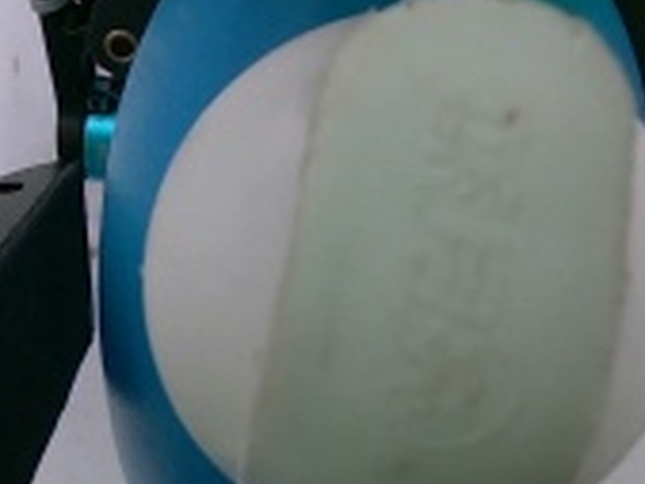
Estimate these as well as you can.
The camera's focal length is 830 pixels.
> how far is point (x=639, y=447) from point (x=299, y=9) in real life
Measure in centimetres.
About 26.2 cm, straight-line.
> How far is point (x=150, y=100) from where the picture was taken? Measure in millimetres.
Roughly 98 mm.
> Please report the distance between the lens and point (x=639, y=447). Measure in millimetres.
Roughly 290 mm from the viewpoint.
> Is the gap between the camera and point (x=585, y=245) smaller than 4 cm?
no
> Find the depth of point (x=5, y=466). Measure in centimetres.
Approximately 8.4 cm.
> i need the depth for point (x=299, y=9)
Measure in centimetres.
Estimated at 6.9 cm.
